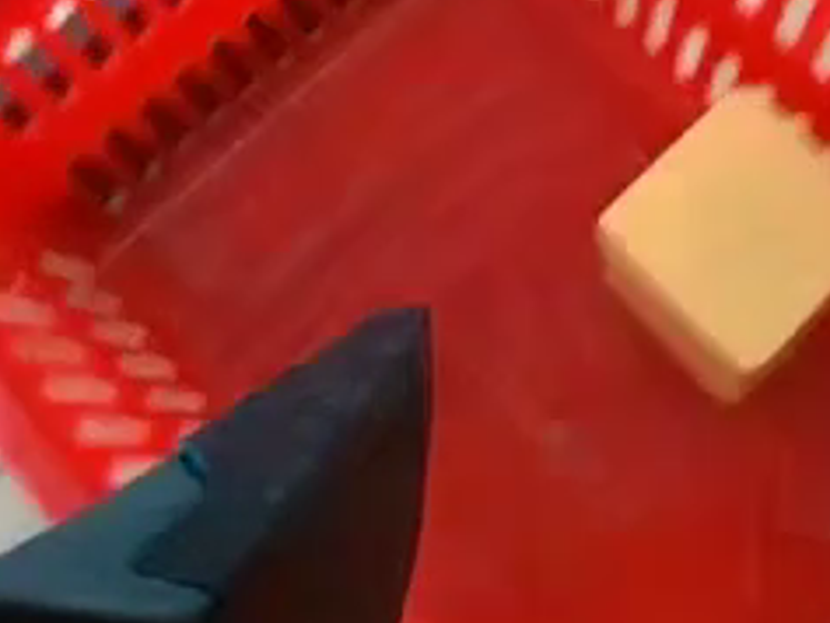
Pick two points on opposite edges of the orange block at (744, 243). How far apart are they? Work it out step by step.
True span ≈ 3.0 cm
Opposite edges: (659, 158), (817, 316)
Span in the image = √((817 - 659)² + (316 - 158)²) = 223 px
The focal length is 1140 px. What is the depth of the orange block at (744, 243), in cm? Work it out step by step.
Depth = focal length × true span / span in the image = 1140 × 3.0 / 223 = 15.3 cm
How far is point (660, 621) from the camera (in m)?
0.164
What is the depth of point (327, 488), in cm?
7.3
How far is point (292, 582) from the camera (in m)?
0.068
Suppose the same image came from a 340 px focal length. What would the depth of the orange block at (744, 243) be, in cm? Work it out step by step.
Depth = focal length × true span / span in the image = 340 × 3.0 / 223 = 4.6 cm
